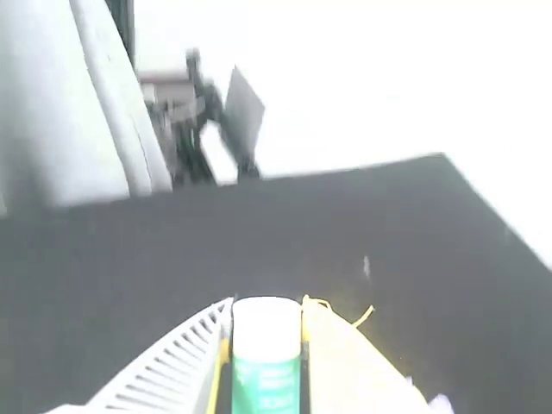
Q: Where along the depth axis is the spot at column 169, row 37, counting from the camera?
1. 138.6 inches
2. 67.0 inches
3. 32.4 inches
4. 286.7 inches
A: 2
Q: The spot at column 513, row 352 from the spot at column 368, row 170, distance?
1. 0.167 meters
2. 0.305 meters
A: 2
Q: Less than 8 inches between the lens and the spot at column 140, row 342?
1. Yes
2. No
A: 2
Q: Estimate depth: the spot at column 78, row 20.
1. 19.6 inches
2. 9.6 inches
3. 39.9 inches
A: 1
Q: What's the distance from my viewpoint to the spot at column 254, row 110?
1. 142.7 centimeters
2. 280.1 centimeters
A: 1
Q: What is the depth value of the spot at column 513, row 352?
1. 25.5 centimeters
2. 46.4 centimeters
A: 2
